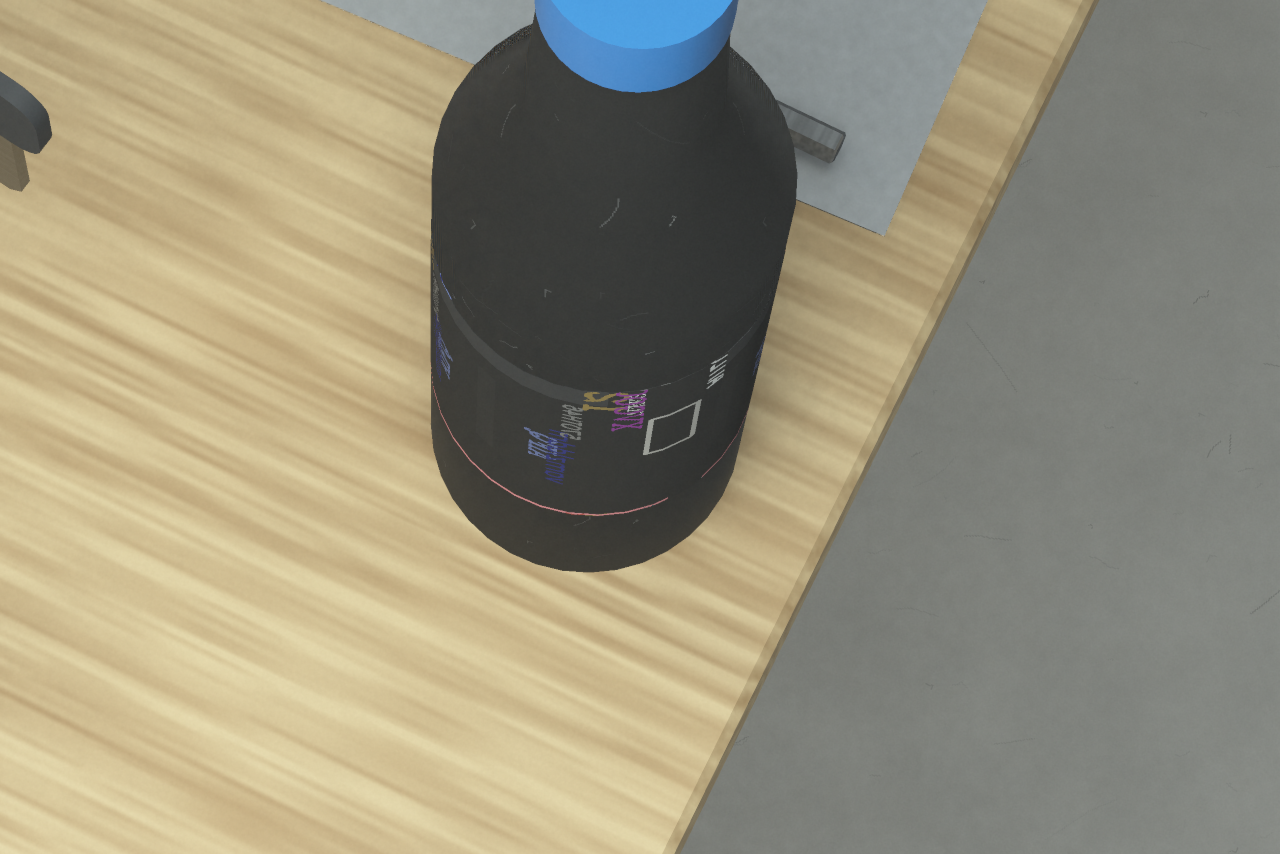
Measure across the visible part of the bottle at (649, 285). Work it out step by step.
Real size ≈ 6.0 cm
Endpoints: (431, 284), (776, 287)
Size in the image = √((776 − 431)² + (287 − 284)²) = 345 px
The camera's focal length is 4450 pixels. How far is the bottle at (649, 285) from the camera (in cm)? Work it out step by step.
Distance from the camera = focal length × real size / size in the image = 4450 × 6.0 / 345 = 77.4 cm
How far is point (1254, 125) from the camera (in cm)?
170.9
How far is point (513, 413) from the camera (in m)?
0.768
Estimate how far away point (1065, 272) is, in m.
1.688
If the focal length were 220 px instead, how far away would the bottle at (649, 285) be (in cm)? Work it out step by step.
Distance from the camera = focal length × real size / size in the image = 220 × 6.0 / 345 = 3.8 cm
